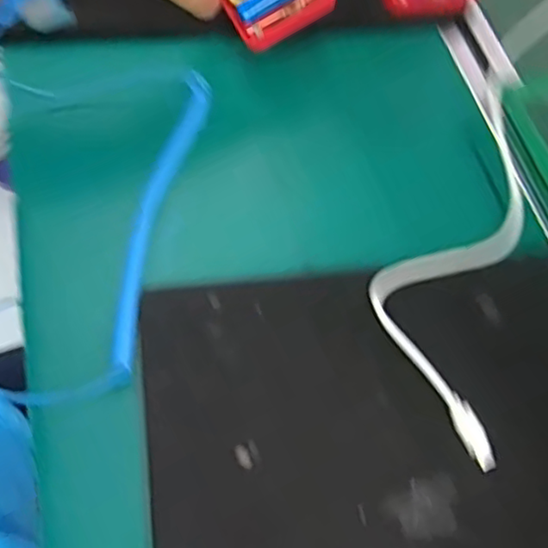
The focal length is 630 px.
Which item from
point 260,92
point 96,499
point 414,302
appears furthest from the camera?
point 260,92

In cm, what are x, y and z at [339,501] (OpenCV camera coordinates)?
(3.0, 10.5, 30.2)

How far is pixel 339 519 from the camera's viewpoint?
0.30 m

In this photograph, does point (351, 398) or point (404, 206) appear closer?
point (351, 398)

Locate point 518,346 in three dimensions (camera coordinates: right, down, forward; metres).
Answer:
(0.132, 0.039, 0.354)

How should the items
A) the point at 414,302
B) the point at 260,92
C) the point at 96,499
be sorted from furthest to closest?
the point at 260,92
the point at 414,302
the point at 96,499

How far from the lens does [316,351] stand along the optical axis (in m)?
0.32

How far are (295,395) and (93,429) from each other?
0.327ft

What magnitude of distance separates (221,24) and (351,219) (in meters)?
0.17

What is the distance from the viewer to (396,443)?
0.31 metres

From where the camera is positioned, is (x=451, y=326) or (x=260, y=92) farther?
(x=260, y=92)

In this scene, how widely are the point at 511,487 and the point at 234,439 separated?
0.14 meters

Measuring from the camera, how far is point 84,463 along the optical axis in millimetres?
300

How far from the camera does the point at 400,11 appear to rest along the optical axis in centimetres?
44.5

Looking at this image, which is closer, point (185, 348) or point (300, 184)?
point (185, 348)

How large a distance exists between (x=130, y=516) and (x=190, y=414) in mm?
53

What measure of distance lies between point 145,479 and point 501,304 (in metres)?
0.21

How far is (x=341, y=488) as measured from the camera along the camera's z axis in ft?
1.00

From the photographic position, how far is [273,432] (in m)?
0.31

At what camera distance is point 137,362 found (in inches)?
12.44

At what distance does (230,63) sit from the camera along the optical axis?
0.42 metres

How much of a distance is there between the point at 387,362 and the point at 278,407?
5.9 cm

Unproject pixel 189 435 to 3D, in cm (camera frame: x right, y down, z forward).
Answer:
(-4.1, 7.7, 30.7)
